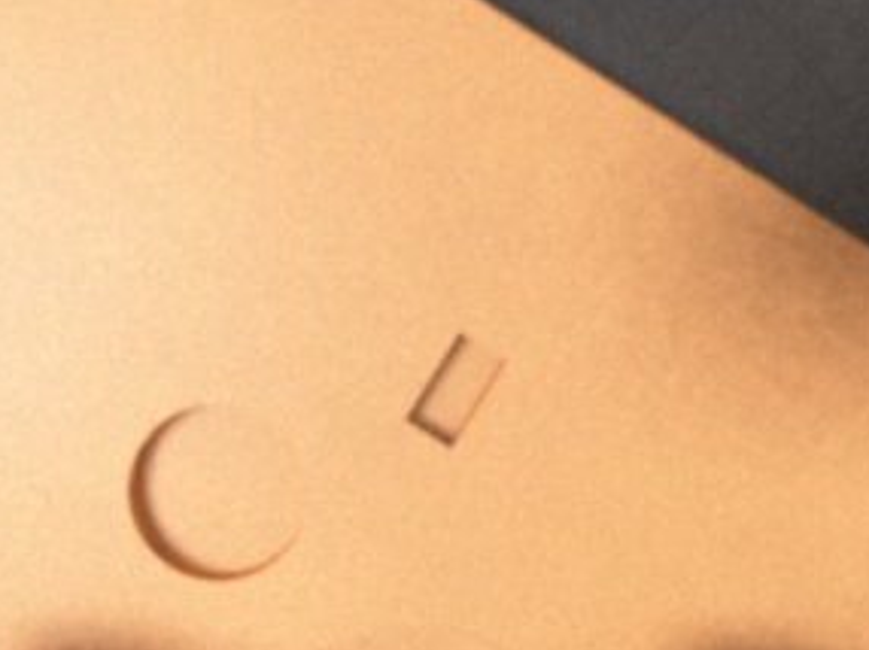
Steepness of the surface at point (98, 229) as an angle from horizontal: 0 deg
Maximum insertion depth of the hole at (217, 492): 0.4 cm
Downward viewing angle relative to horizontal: 86 deg
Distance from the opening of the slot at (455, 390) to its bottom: 0.4 cm
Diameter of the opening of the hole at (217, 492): 2.1 cm
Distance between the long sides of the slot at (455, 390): 0.6 cm
